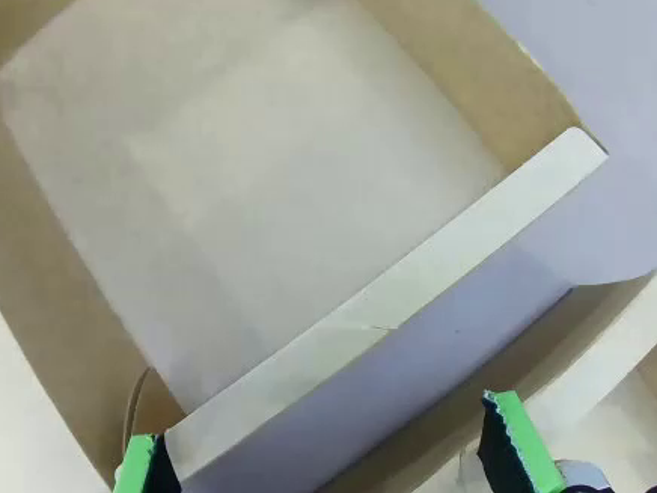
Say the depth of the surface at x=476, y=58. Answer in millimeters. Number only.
200
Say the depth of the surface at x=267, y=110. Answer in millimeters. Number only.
252
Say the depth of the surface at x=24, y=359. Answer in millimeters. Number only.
155
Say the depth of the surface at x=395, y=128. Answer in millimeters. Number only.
248
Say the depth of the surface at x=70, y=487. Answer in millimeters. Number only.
149
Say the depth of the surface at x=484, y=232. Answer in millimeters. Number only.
151
